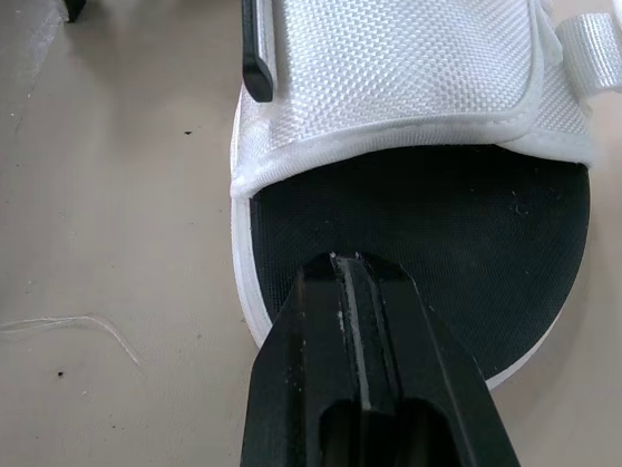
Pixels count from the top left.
Q1. Camera distance of the black footbed at 453,245, in cm? Round it. Leave out the unit.
A1. 11

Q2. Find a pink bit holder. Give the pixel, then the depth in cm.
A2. no pink bit holder visible

